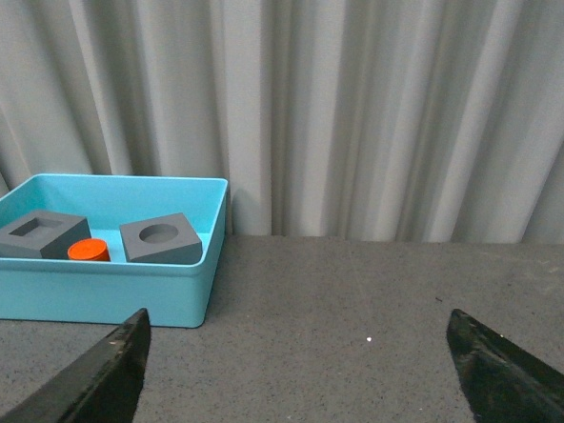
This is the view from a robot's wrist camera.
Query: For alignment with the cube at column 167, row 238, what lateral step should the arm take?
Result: left 133 mm
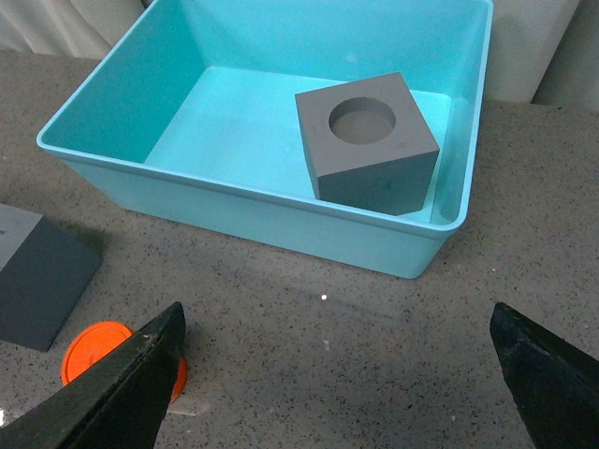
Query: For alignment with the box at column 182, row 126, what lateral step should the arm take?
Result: left 142 mm
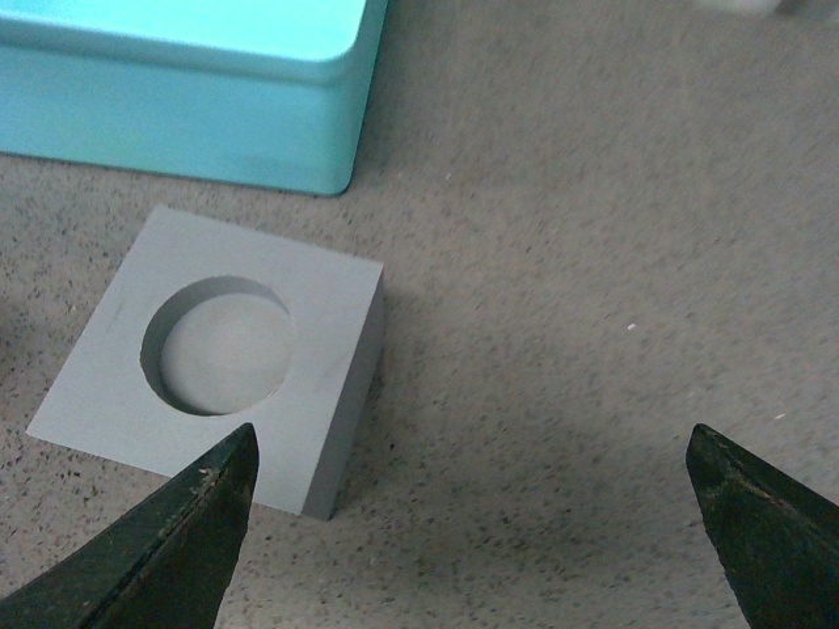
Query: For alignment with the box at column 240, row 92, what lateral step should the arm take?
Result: left 85 mm
